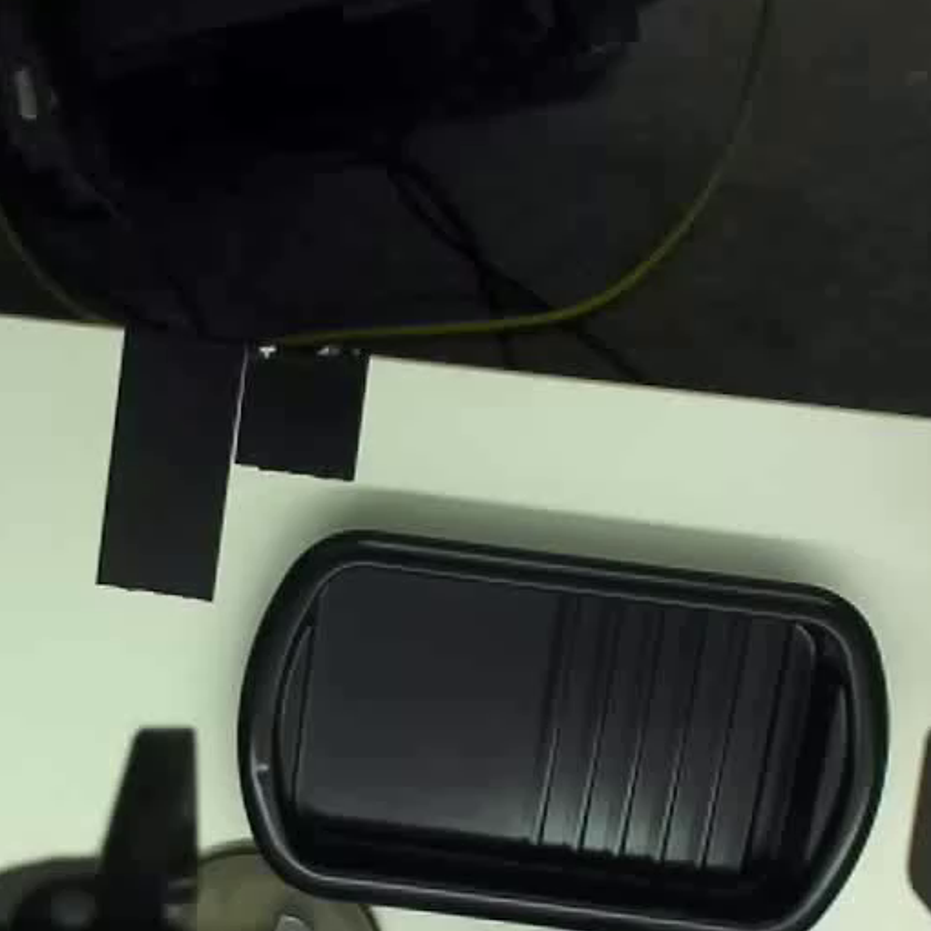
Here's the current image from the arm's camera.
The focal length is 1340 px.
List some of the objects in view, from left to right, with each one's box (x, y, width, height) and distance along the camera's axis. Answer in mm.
- black tape: [97, 329, 149, 272], 543 mm
- black tape: [235, 350, 132, 132], 542 mm

